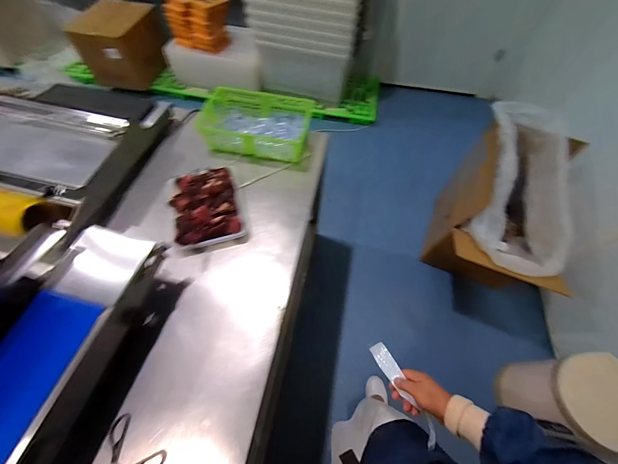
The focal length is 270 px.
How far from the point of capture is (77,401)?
0.481 metres

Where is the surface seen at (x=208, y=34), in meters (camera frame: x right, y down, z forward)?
(-0.652, -1.282, 1.729)

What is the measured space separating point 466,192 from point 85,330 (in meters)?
1.300

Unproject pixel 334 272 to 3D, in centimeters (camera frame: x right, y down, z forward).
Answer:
(12.8, 20.1, 133.8)

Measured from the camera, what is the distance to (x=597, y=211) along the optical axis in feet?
4.001

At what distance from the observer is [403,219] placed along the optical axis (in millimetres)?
1330

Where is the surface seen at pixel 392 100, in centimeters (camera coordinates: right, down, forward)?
(69.9, -109.9, 222.2)

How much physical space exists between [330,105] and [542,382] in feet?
6.132

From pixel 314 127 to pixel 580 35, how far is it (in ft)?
4.944

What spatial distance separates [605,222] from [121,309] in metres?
1.820

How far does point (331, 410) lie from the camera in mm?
1120

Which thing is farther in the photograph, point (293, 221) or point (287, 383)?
point (287, 383)

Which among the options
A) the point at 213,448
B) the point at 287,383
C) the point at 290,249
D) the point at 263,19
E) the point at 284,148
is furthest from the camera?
the point at 263,19

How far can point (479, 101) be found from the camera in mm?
2118

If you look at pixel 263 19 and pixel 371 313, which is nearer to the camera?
pixel 371 313

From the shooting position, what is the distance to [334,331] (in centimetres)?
126.4

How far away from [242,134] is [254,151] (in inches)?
2.36

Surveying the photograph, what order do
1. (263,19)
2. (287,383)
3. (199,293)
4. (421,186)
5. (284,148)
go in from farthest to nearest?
(263,19)
(421,186)
(287,383)
(284,148)
(199,293)

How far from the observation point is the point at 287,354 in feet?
3.674

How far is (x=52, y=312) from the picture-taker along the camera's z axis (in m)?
0.488

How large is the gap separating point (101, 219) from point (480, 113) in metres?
2.592

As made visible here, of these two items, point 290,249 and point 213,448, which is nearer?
point 213,448

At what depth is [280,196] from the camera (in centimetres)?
82.3
